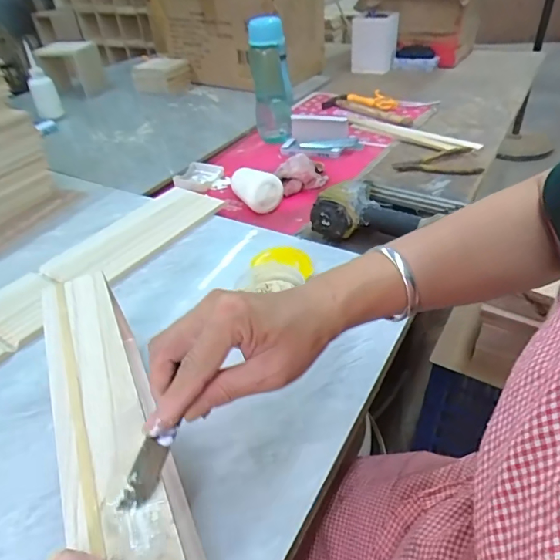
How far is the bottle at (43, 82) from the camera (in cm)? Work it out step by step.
Edge pixels: (24, 39), (53, 119)
Actual size ≈ 21.3 cm
Size in the image = √((53 - 24)² + (119 - 39)²) = 85 px
Focal length ≈ 440 px
Distance = focal length × actual size / size in the image = 440 × 21.3 / 85 = 110.3 cm
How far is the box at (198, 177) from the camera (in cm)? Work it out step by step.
Edge pixels: (173, 184), (224, 169)
Actual size ≈ 10.2 cm
Size in the image = √((224 - 173)² + (184 - 169)²) = 53 px
Distance = focal length × actual size / size in the image = 440 × 10.2 / 53 = 84.7 cm
